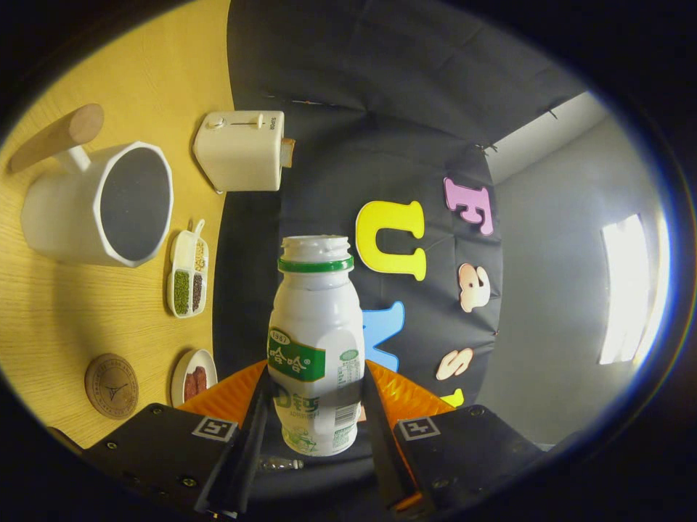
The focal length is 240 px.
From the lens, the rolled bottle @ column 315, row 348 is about 0.095 m away.
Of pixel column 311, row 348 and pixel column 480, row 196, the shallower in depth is pixel column 311, row 348.
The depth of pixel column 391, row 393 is 0.099 m.
